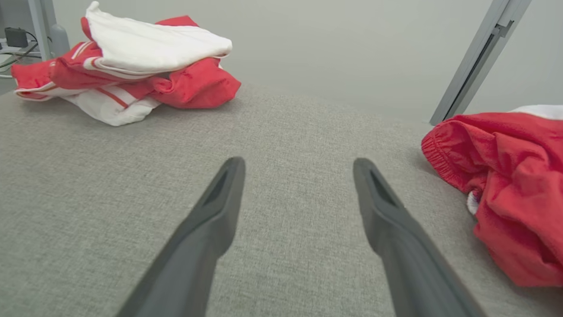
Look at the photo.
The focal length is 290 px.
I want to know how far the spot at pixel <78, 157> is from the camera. The camera is 0.237 m from the spot at pixel <78, 157>.
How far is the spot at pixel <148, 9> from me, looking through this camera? I'd estimate 0.691 m.
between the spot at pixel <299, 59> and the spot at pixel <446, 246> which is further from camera The spot at pixel <299, 59>, by depth.
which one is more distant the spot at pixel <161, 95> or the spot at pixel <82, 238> The spot at pixel <161, 95> is more distant.
